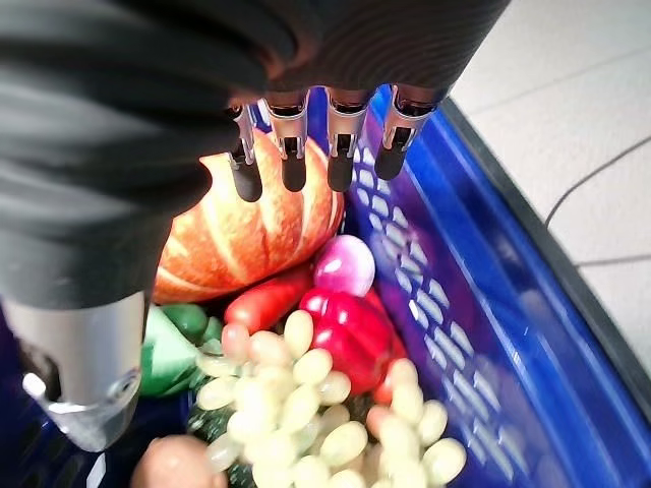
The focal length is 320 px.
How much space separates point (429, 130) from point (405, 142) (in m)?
0.083

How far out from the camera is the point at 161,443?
0.225 metres

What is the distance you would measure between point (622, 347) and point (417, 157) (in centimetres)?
15.0

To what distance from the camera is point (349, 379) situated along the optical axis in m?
0.226

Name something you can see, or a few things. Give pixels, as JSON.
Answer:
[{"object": "red pepper", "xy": [346, 330]}]

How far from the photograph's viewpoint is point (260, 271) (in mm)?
234

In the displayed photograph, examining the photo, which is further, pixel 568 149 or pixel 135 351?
pixel 568 149

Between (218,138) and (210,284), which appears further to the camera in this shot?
(210,284)

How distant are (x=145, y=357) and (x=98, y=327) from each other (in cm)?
19.1

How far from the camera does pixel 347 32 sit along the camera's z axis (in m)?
0.067

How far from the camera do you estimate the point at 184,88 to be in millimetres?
50

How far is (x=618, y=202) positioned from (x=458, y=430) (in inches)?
27.27

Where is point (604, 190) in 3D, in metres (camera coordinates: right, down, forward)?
(0.606, -0.145, 0.655)

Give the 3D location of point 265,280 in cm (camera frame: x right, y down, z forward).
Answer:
(-3.5, 1.6, 25.0)

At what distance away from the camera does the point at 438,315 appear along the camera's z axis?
0.771 ft

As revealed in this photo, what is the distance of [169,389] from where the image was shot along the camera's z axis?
243mm

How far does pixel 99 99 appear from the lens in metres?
0.041

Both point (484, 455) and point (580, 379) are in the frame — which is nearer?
point (580, 379)
